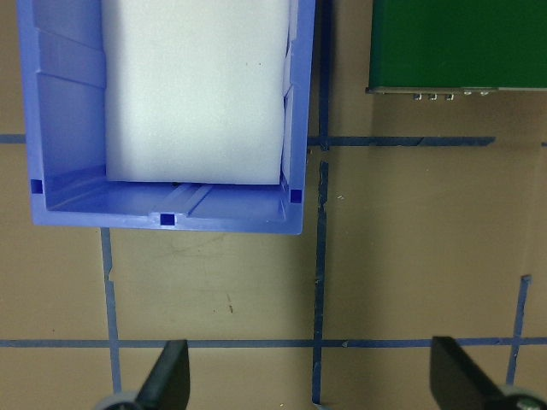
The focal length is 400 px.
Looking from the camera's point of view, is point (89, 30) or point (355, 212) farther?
point (355, 212)

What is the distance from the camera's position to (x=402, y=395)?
48.6 centimetres

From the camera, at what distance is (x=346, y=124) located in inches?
16.43

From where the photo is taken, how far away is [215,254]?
0.447 m

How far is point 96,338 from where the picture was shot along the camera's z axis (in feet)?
1.538

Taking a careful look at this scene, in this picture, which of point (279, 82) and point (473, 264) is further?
point (473, 264)

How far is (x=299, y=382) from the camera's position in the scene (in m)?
0.482

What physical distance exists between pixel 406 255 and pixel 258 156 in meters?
0.204

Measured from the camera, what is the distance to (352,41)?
1.312 feet

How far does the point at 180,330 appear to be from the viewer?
467 mm

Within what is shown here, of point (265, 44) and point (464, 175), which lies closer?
point (265, 44)

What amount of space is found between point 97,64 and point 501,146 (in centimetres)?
41.2

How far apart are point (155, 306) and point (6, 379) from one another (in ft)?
0.701

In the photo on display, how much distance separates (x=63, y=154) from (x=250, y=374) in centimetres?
32.7

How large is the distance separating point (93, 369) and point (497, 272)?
19.30 inches

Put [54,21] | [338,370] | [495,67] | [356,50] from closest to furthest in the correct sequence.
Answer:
[54,21] → [495,67] → [356,50] → [338,370]

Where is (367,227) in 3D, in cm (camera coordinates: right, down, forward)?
(10.1, 2.5, 44.1)

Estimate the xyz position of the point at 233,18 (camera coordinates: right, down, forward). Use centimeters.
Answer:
(-4.0, -17.3, 36.6)

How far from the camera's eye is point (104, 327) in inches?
18.34

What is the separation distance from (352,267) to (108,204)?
0.879 ft

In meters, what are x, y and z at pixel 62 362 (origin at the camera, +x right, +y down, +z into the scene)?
(-0.258, 0.190, 0.476)

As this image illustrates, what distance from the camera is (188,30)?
0.368m

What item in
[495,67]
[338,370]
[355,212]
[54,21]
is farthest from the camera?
[338,370]
